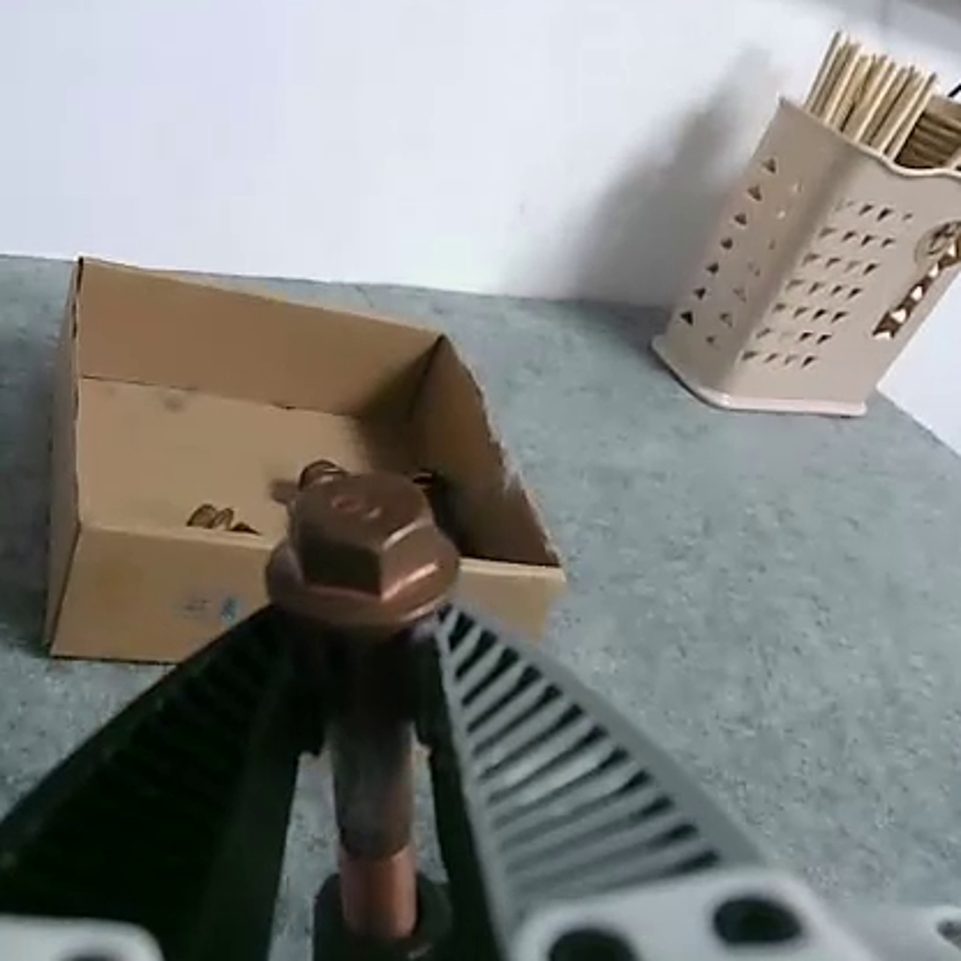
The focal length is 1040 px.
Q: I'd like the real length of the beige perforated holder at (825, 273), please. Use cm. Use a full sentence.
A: The real-world length of the beige perforated holder at (825, 273) comes to approximately 20.2 cm.
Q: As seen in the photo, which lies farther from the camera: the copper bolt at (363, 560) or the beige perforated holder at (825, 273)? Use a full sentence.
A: In terms of distance to the camera, between the copper bolt at (363, 560) and the beige perforated holder at (825, 273) the larger belongs to the beige perforated holder.
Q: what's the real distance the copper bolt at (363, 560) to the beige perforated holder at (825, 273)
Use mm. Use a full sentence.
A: distance from the copper bolt at (363, 560) to the beige perforated holder at (825, 273) is roughly 530 mm
